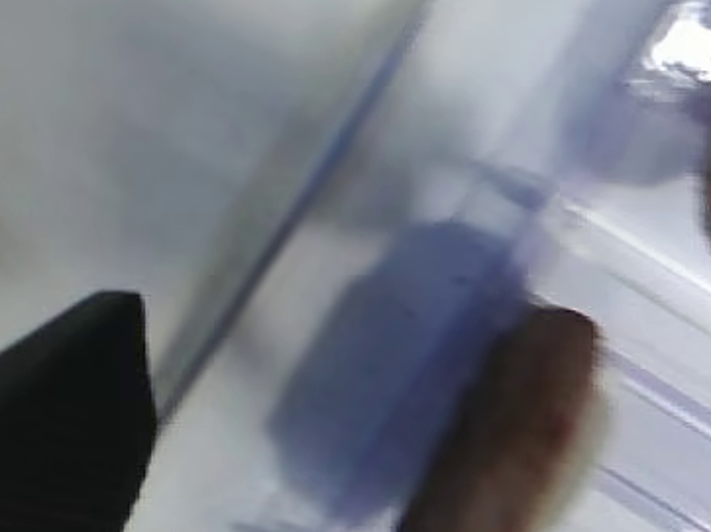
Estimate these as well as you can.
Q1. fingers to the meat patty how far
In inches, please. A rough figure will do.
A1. 3 inches

